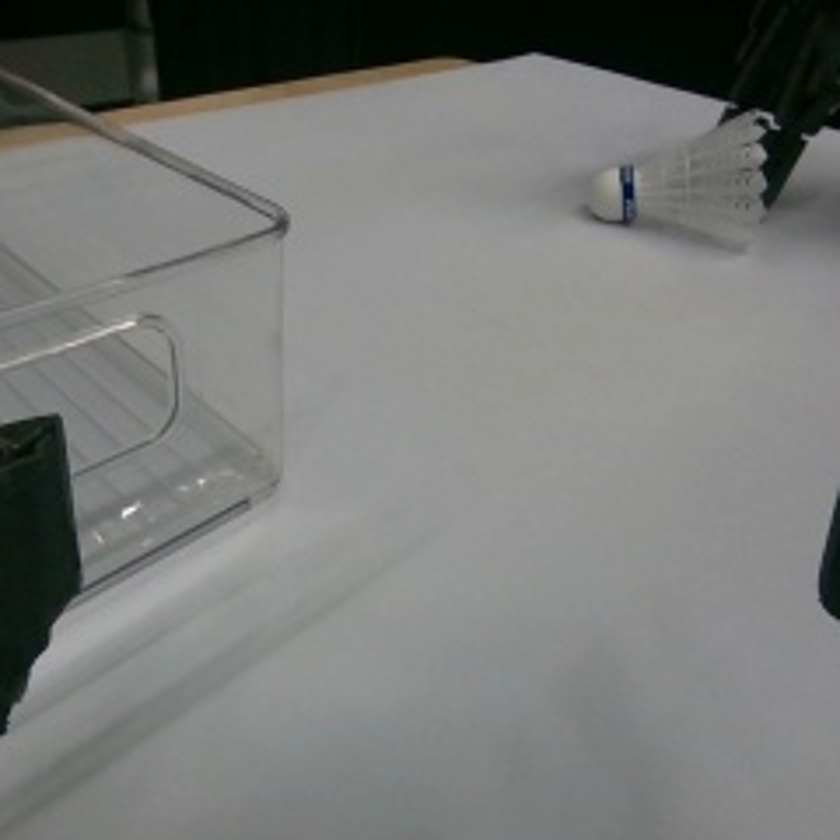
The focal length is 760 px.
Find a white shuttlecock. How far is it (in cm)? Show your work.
Position in the image: (694, 187)
Endpoints: (596, 178), (761, 178)
Apparent span = 761 − 596 = 165 px
True span ≈ 7.6 cm
Depth = focal length × true span ÷ apparent span = 760 × 7.6 ÷ 165 = 35.0 cm
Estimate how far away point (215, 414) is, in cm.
17.7
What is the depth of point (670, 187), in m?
0.376
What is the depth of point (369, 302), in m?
0.302
